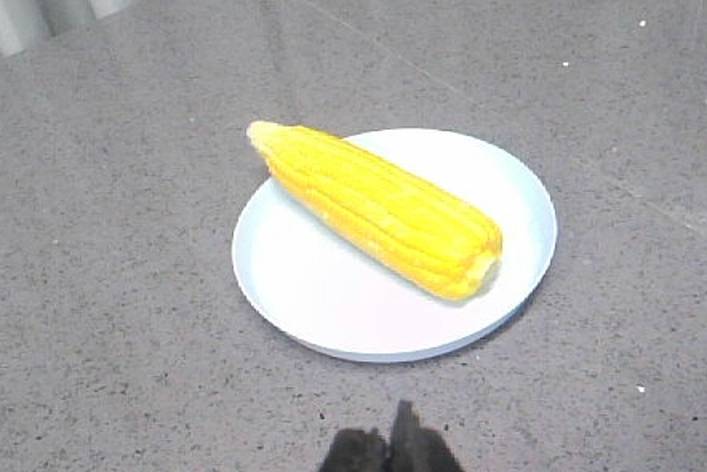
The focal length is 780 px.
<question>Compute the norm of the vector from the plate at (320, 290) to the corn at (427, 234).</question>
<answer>around 7.5 centimeters</answer>
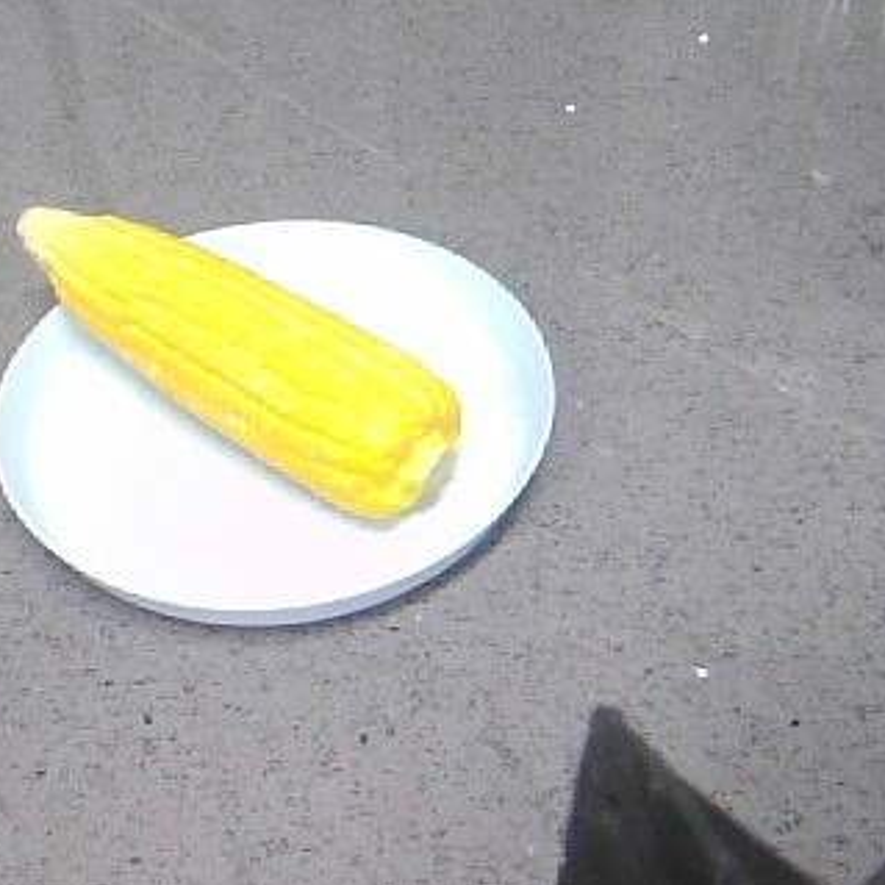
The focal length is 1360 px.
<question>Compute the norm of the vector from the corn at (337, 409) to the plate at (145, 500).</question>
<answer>around 7.6 centimeters</answer>
